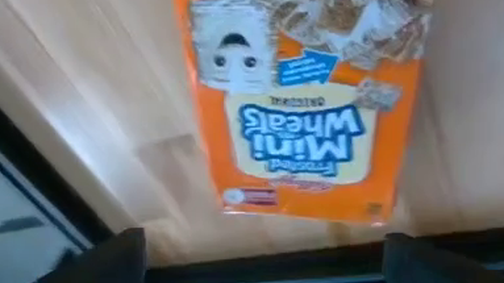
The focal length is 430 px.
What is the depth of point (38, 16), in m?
0.19
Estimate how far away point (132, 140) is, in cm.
24.1
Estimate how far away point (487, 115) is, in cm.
18.4
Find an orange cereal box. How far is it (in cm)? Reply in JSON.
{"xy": [304, 4], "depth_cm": 12.3}
